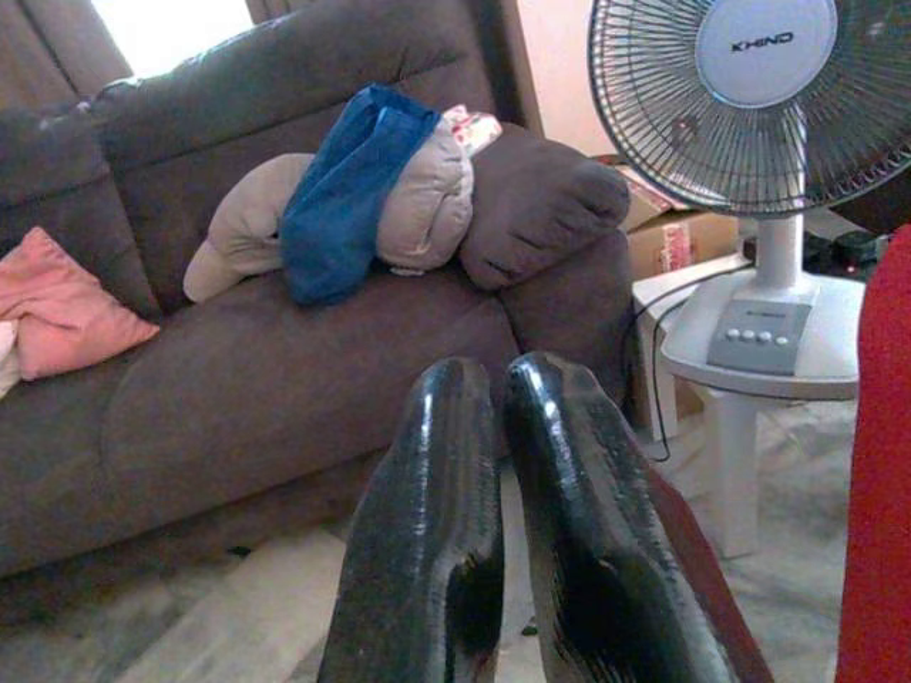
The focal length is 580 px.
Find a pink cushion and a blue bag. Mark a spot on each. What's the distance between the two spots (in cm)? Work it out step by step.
Pink cushion: at (74, 326), depth ≈ 108.7 cm
Blue bag: at (333, 212), depth ≈ 94.2 cm
Difference across the image ≈ 55.7 cm
Depth difference = 108.7 − 94.2 = 14.5 cm
Total distance = √(difference across the image² + depth difference²) = √(55.7² + 14.5²) = 57.6 cm
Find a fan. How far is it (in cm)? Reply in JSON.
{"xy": [763, 110], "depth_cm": 54.0}
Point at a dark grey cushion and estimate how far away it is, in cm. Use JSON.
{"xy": [545, 199], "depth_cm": 86.9}
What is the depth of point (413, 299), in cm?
96.5
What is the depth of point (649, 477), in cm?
6.5
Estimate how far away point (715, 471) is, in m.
0.83
